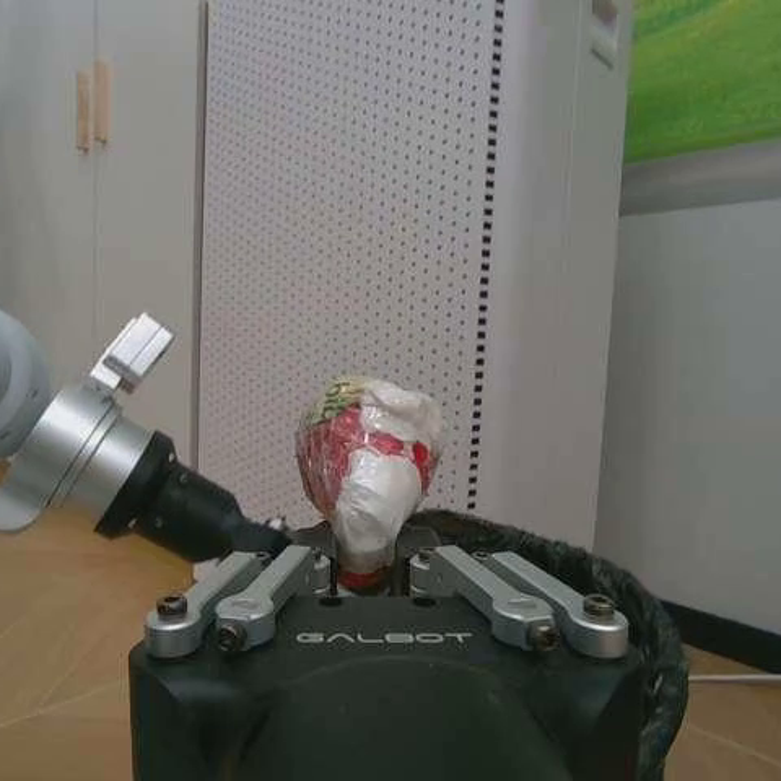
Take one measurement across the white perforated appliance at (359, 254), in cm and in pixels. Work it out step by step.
Actual size ≈ 63.9 cm
Opposite edges: (204, 243), (612, 273)
Size in pixels = √((612 − 204)² + (273 − 243)²) = 409 px
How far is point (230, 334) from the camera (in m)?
1.047
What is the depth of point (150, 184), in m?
1.223
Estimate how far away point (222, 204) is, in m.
1.049
